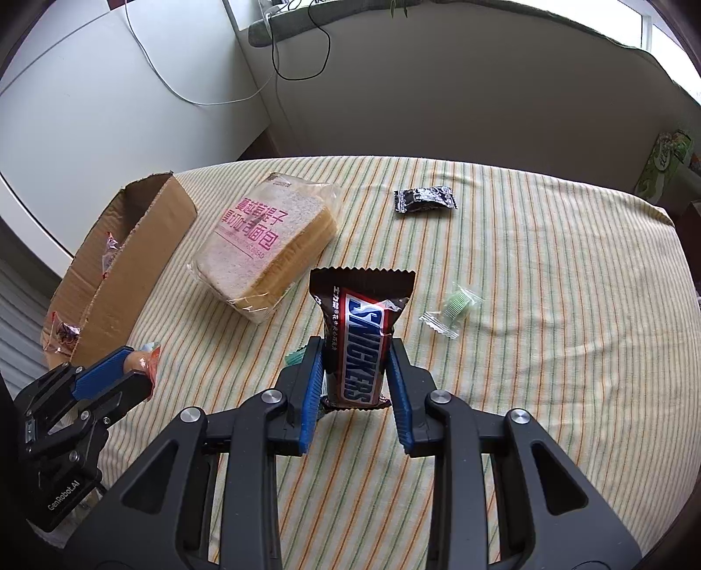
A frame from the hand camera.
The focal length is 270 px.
1. Relative to the camera, is the black sachet at (424, 200) nearer than the bagged bread loaf at (267, 241)? (Y/N)
N
2. Relative to the camera, is point (401, 273) nearer than the box at (127, 272)? (Y/N)
Y
3. Relative to the camera, is point (309, 479) nearer than point (177, 394)? (Y/N)
Y
4. Relative to the camera, is point (137, 182) nearer than point (391, 347)? (Y/N)
N
5. Please compute the straight-line distance between the black sachet at (424, 200) and point (391, 347). Round it.
It comes to 14 cm.
6. how far away is point (561, 422) from the camera in this shot
Round it.
11 cm from the camera.
7. what depth is point (269, 230) at
Round it.
I'd estimate 18 cm.
